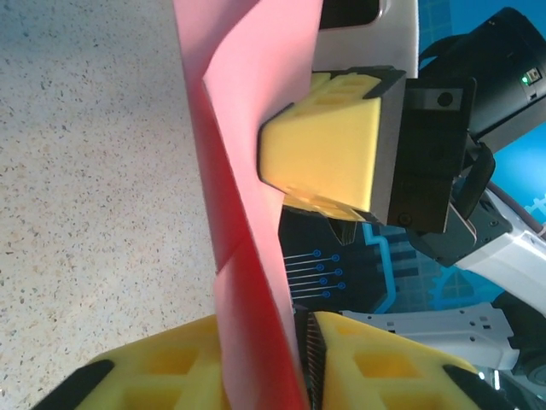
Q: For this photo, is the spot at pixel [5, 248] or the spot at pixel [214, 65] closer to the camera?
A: the spot at pixel [214, 65]
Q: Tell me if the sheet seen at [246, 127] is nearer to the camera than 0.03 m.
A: no
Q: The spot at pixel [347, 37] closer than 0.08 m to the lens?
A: no
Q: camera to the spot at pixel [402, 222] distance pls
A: 0.147 m
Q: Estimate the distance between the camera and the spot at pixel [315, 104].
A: 0.099 m
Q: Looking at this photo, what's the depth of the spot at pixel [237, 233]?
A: 0.070 m
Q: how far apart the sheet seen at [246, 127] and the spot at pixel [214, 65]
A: 0.019 m
